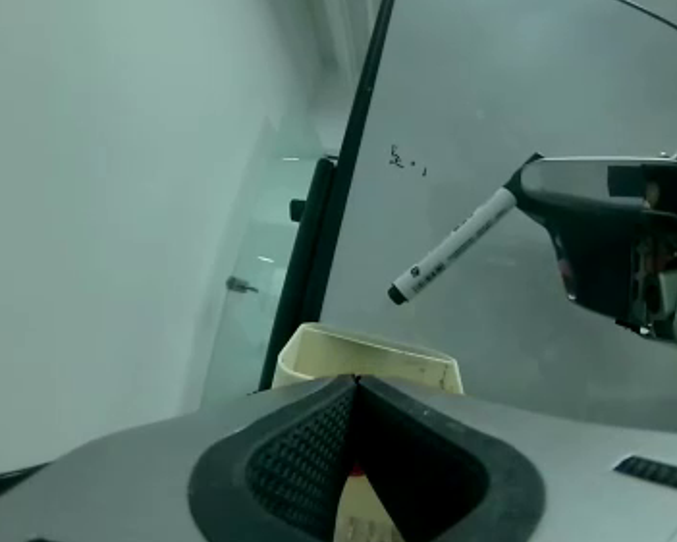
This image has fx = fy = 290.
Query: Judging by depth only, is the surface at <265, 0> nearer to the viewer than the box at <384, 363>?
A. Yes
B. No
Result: B. No
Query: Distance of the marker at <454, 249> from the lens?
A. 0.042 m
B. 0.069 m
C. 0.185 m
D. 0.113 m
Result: C. 0.185 m
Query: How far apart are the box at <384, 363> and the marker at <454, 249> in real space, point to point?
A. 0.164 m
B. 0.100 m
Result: B. 0.100 m
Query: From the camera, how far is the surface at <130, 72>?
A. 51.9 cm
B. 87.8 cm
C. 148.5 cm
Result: B. 87.8 cm
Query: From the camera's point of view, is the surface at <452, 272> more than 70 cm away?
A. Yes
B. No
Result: B. No
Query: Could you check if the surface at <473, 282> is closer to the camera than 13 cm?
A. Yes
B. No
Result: B. No
